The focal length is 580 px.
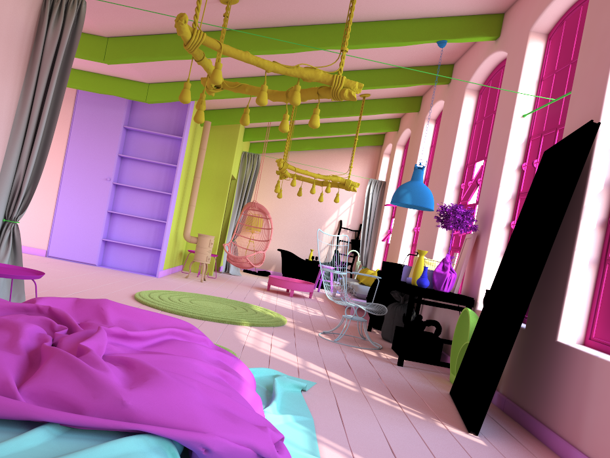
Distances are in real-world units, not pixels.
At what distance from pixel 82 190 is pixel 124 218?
791 millimetres

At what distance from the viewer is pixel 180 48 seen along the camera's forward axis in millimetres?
6771

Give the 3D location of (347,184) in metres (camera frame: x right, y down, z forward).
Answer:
(0.77, -0.80, 10.43)

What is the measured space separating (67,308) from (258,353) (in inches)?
83.1

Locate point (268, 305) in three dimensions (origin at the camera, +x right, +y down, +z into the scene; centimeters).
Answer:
(-55, 115, 872)

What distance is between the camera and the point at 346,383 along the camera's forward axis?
4661 millimetres

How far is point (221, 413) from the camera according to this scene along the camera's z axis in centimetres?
247

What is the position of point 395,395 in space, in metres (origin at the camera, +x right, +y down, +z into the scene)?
(0.71, 1.31, 4.53)

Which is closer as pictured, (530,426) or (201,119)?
(530,426)

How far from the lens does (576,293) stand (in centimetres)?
415

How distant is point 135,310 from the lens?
3476 millimetres

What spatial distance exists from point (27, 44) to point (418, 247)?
5.99 meters

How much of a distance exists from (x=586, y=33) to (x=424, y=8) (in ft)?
7.57

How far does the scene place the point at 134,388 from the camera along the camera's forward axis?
87.7 inches

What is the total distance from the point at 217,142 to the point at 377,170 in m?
4.96

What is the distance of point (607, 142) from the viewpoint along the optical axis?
13.7ft

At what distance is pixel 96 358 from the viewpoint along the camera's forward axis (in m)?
2.31

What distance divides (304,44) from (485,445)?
486 centimetres

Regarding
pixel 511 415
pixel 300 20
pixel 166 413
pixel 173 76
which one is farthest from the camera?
pixel 173 76

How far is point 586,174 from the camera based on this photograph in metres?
4.20

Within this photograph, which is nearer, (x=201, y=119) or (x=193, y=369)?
(x=193, y=369)

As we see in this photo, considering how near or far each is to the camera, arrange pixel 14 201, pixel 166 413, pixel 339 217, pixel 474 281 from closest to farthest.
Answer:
pixel 166 413, pixel 14 201, pixel 474 281, pixel 339 217

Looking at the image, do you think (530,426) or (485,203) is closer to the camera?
(530,426)
